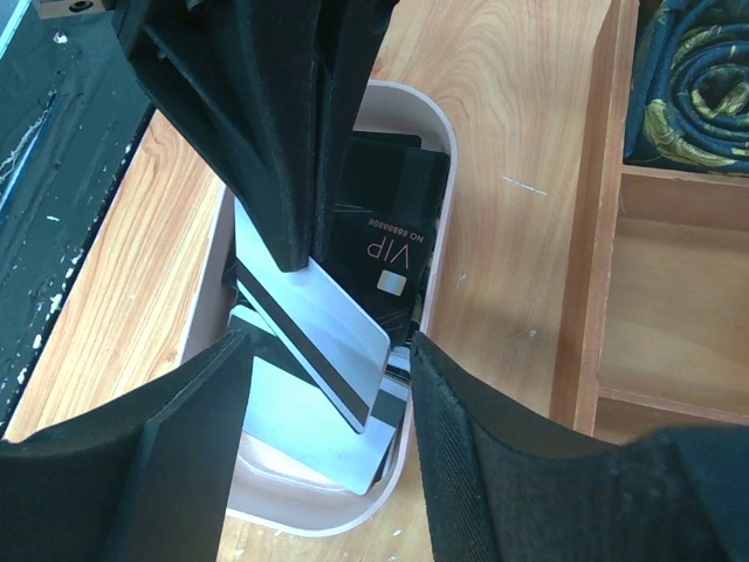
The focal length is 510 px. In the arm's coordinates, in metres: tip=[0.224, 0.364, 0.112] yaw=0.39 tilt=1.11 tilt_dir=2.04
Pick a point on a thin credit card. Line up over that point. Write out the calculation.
Thin credit card: at (334, 338)
Where the gripper would land: (334, 350)
Offset right in the picture: about -0.001 m
Offset up in the picture: about 0.004 m
Picture right, in the arm's axes = (cos(yaw), sin(yaw)) = (cos(0.39), sin(0.39)) = (0.925, 0.380)
Picture up, in the arm's axes = (-sin(yaw), cos(yaw)) = (-0.380, 0.925)
Move = offset right * picture right + offset up * picture up = -0.001 * (0.925, 0.380) + 0.004 * (-0.380, 0.925) = (-0.002, 0.003) m
Goal = tip + move = (0.224, 0.364) + (-0.002, 0.003) = (0.222, 0.367) m
Distance to move = sqrt((-0.002)^2 + 0.003^2) = 0.004 m
Lined up already (within 0.02 m)? 0.004 < 0.02, so yes
